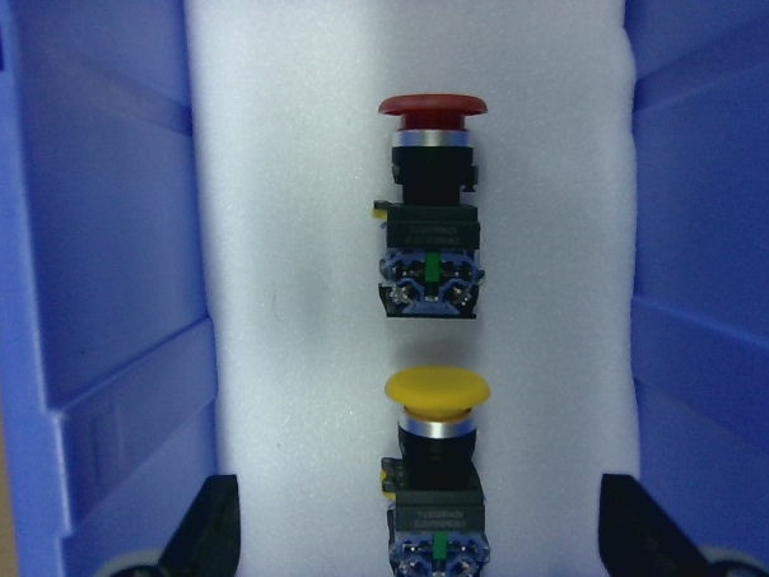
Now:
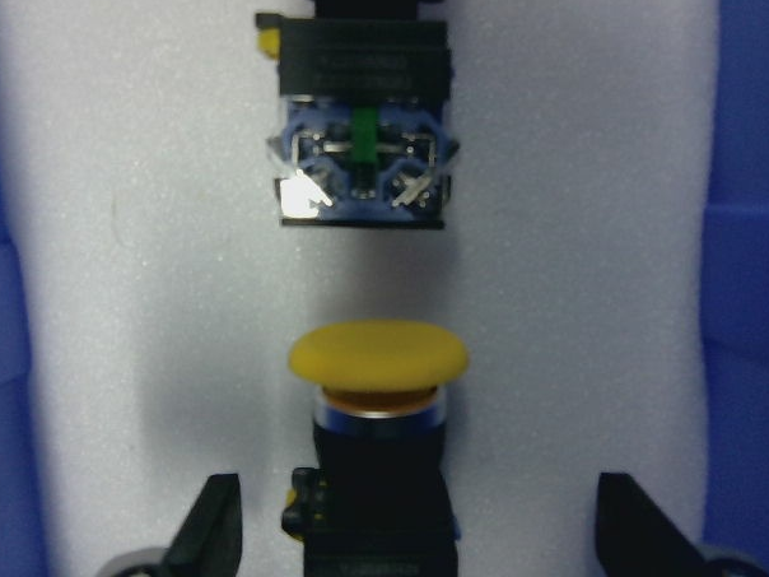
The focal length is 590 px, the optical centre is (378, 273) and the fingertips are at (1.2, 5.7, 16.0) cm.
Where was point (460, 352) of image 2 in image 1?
[485, 387]
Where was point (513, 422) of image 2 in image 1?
[516, 430]
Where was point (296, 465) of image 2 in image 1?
[382, 456]
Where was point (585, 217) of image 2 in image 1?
[558, 303]
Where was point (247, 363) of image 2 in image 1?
[351, 391]
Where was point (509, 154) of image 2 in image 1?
[513, 265]
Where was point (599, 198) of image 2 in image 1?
[567, 291]
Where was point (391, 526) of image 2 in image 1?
[446, 489]
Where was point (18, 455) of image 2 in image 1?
[210, 450]
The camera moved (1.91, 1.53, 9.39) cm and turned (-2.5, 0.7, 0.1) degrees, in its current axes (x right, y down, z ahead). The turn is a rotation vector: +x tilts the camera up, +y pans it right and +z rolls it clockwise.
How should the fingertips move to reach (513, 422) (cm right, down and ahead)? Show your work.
Match in image 1: (516, 430)
Lens distortion: small
Corrected for the turn = (516, 430) rotated by (2.5, -0.7, -0.1) degrees = (507, 402)
Parallax in y = 402 - 422 = -20 px
Pixels from centre = 402 - 273 = 129 px
Depth = (focal length * move down - pixels from centre * move ahead) / parallax = (590 * 1.53 - 129 * 9.39) / (-20) = (902.7 - 1211.31) / (-20) = -308.61 / (-20) = 15.4 cm
Right of the camera = (x - centre x) * depth / focal length = (513 - 378) * 15.4 / 590 = 3.5 cm
Down from the camera = (y - centre y) * depth / focal length = (422 - 273) * 15.4 / 590 = 3.9 cm
From the fingertips = (right, down, depth) - fingertips = (3.5, 3.9, 15.4) - (1.2, 5.7, 16.0) = (2.3, -1.8, -0.6) cm
Between the fingers? no
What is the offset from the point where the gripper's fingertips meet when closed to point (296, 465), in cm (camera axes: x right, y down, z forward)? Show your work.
Match in image 1: (382, 456)
Lens distortion: small
Corrected for the turn = (382, 456) rotated by (2.5, -0.7, -0.1) degrees = (375, 428)
Parallax in x = 375 - 296 = 79 px
Pixels from centre = 375 - 378 = -3 px
Depth = (focal length * move right - pixels from centre * move ahead) / parallax = (590 * 1.91 - (-3) * 9.39) / 79 = (1126.9 - (-28.17)) / 79 = 1155.07 / 79 = 14.6 cm
Right of the camera = (x - centre x) * depth / focal length = (296 - 378) * 14.6 / 590 = -2.0 cm
Down from the camera = (y - centre y) * depth / focal length = (465 - 273) * 14.6 / 590 = 4.8 cm
From the fingertips = (right, down, depth) - fingertips = (-2.0, 4.8, 14.6) - (1.2, 5.7, 16.0) = (-3.2, -0.9, -1.4) cm
Between the fingers? maybe
